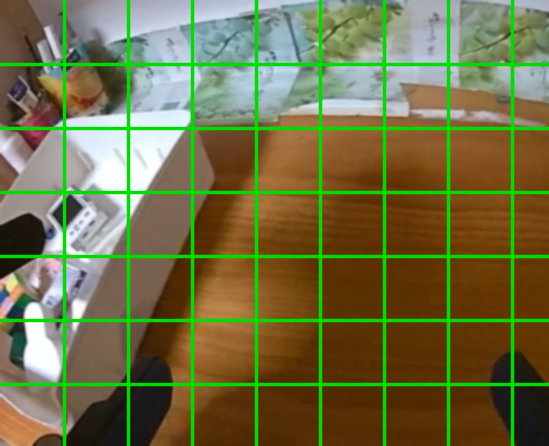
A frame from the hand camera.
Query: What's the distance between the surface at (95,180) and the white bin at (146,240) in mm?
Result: 229 mm
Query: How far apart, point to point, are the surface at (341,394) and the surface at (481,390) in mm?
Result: 104 mm
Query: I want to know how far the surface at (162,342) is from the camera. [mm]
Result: 336 mm
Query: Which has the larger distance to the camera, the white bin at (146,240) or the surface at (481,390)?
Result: The white bin at (146,240)
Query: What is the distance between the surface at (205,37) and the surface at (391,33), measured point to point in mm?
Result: 249 mm
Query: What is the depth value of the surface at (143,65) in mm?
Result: 581 mm
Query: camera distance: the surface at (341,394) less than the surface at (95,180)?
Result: Yes
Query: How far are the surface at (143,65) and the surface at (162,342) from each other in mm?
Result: 443 mm
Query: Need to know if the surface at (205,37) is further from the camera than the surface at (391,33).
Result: Yes
